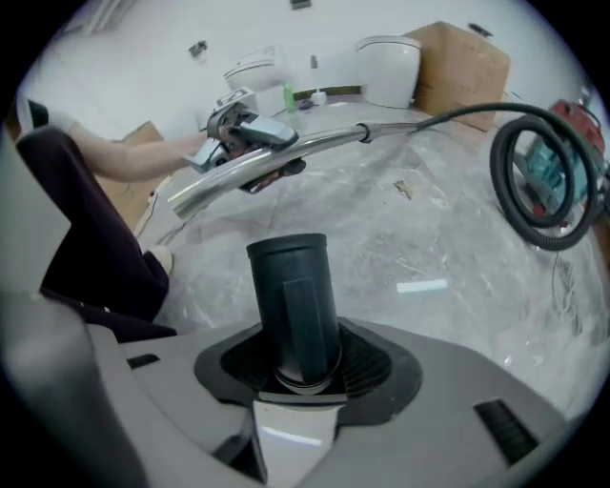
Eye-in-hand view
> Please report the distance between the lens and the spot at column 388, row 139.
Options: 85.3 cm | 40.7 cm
40.7 cm
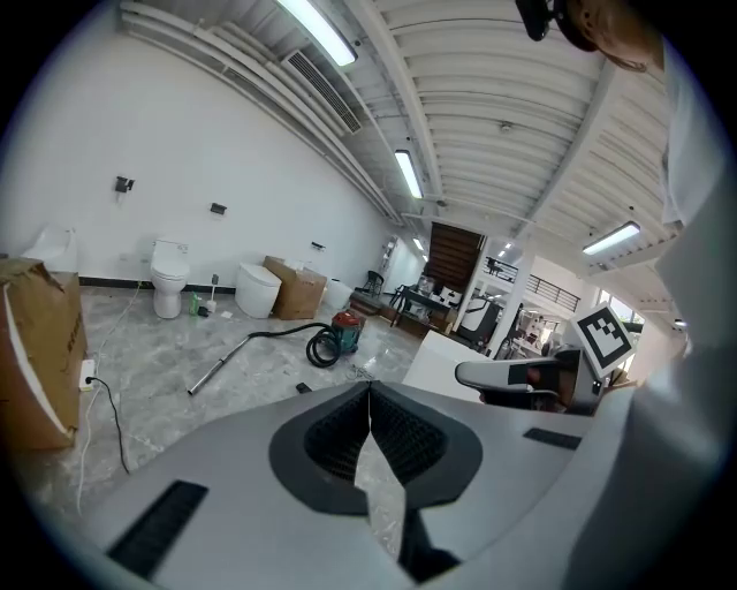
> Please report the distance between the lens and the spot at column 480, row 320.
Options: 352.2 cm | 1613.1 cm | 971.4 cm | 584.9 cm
352.2 cm
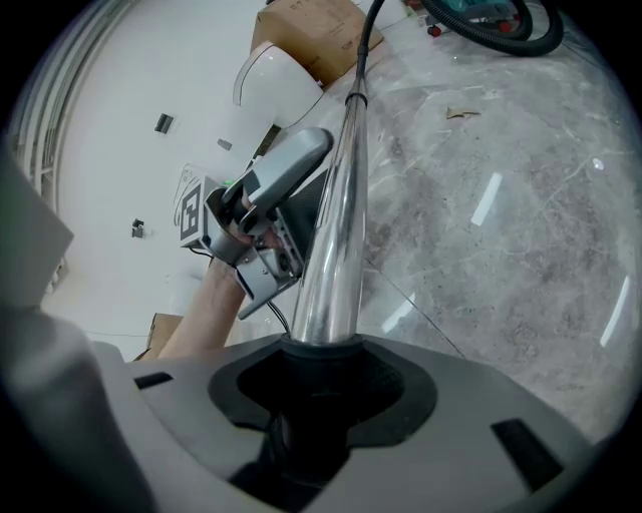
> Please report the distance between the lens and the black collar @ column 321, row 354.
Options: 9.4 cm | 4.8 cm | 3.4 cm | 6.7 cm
6.7 cm
